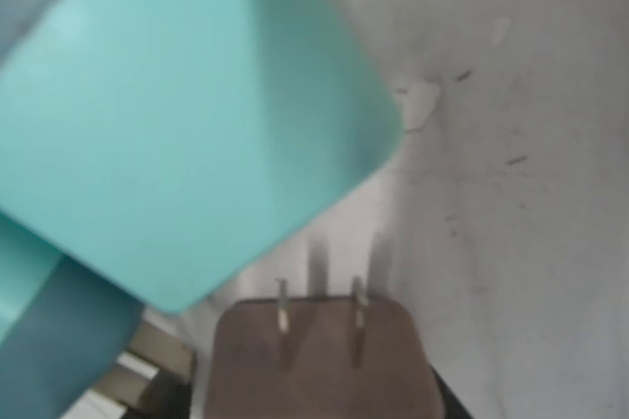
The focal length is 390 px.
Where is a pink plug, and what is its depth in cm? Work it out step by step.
Location: (322, 392)
Edges: (203, 401), (443, 401)
Span in the image = 443 - 203 = 240 px
Actual span ~ 4.1 cm
Distance from the camera = focal length * actual span / span in the image = 390 * 4.1 / 240 = 6.7 cm
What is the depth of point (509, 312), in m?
0.090
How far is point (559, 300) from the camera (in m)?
0.089
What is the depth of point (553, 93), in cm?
6.6
